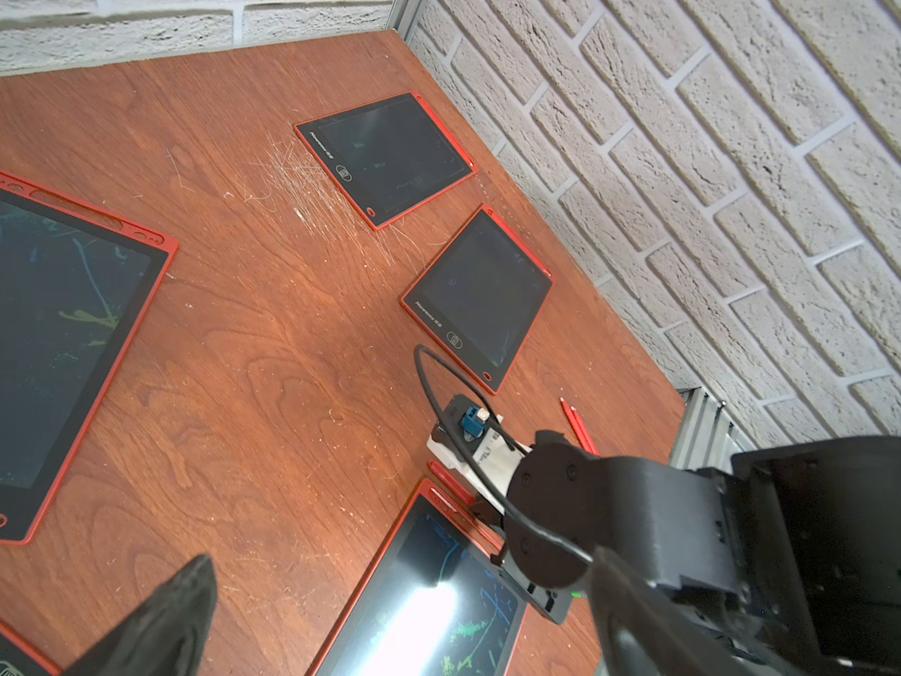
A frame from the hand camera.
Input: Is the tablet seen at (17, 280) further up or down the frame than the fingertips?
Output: Up.
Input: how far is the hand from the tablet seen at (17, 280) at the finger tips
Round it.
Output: Roughly 33 centimetres.
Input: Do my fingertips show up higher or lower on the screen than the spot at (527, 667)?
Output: Higher.
